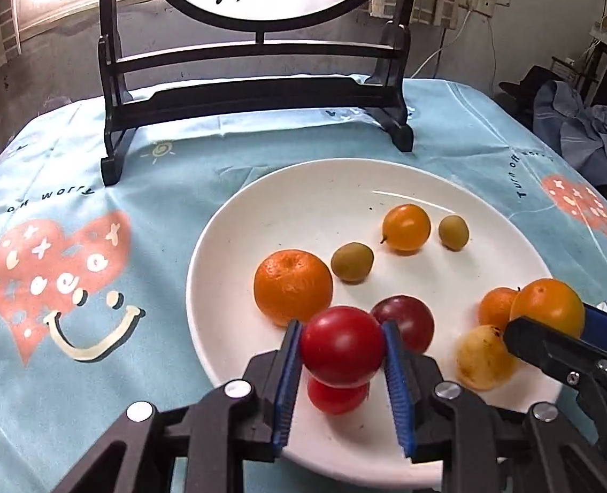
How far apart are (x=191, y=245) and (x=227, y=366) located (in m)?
0.114

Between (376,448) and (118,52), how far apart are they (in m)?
0.436

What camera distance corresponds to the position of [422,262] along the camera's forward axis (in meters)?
0.242

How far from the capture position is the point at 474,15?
2.762ft

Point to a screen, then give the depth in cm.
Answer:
[256, 12], 28.7 cm

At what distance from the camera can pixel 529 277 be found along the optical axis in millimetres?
213

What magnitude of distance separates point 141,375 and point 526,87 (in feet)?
4.323

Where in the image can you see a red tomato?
[342, 346]

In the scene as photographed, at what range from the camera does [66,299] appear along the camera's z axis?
19.5 cm

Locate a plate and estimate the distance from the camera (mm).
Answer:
[309, 194], 269 mm

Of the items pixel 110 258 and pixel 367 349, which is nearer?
pixel 367 349

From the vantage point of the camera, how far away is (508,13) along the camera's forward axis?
2.730 feet

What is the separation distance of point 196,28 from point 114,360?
36.26 inches

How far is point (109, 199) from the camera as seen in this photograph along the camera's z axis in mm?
267

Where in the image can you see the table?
(74, 205)

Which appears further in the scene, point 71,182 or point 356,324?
point 71,182

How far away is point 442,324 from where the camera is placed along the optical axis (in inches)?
8.03

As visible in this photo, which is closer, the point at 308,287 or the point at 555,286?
the point at 555,286

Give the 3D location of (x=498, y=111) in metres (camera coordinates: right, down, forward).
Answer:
(0.350, -0.250, 0.489)

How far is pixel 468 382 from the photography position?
161mm

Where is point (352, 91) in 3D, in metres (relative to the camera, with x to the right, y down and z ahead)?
(0.058, -0.195, 0.379)
